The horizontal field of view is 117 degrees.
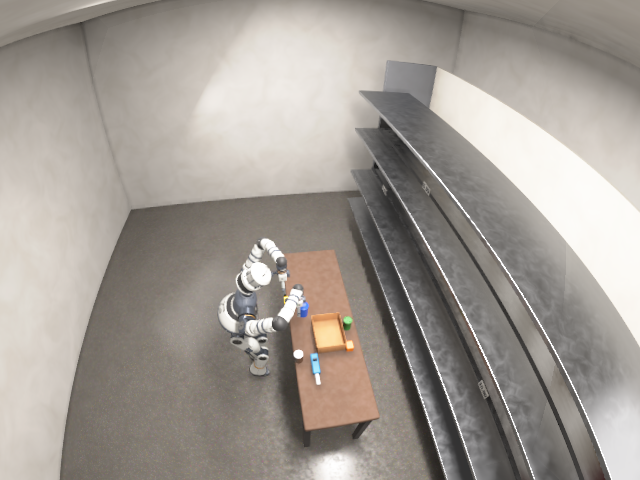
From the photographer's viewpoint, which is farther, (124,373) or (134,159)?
(134,159)

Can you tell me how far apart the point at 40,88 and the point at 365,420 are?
3982mm

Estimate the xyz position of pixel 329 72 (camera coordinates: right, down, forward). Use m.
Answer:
(0.120, -2.109, 3.566)

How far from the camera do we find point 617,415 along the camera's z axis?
2.055 feet

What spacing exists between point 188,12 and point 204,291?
3.256 metres

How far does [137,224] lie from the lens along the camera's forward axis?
411.6cm

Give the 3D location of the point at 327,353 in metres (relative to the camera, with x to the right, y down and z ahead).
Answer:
(0.051, 0.766, 2.023)

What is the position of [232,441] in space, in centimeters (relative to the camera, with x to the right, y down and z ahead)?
(-72.9, 167.8, 217.1)

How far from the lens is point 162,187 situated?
424.6cm

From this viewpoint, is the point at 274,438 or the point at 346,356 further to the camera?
the point at 274,438

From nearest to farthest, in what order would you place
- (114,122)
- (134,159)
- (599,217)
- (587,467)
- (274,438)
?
1. (587,467)
2. (599,217)
3. (274,438)
4. (114,122)
5. (134,159)

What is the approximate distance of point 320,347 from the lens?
77.17 inches

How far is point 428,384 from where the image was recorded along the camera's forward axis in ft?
6.858

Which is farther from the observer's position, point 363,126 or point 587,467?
point 363,126

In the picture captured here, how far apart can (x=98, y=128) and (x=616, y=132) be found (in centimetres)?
556.7

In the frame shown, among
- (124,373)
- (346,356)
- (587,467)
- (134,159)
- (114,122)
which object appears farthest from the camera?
(134,159)

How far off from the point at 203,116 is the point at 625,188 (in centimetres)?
457.0

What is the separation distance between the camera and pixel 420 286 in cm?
228.8

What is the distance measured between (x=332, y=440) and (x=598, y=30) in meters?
3.259

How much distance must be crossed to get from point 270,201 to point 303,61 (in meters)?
2.072

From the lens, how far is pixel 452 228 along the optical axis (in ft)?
6.533

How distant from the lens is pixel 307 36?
126.12 inches

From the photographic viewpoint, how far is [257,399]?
8.132 feet
